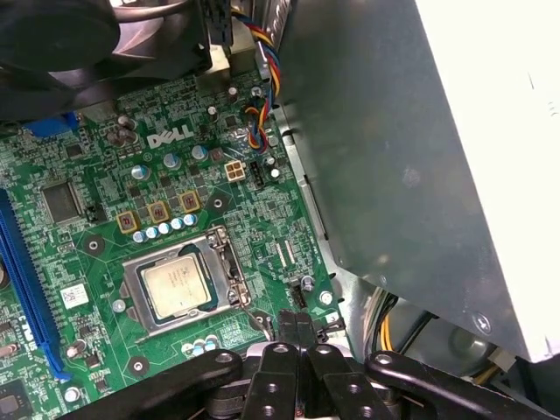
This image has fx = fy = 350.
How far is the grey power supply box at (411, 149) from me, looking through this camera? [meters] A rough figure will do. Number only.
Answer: 0.09
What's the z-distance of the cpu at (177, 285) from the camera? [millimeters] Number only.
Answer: 199
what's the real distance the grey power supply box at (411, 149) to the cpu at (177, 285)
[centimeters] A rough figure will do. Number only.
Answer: 15
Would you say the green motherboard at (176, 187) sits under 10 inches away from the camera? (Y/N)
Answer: Y
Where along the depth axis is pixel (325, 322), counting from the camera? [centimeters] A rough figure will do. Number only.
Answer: 22
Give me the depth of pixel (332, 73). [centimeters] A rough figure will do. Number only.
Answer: 13
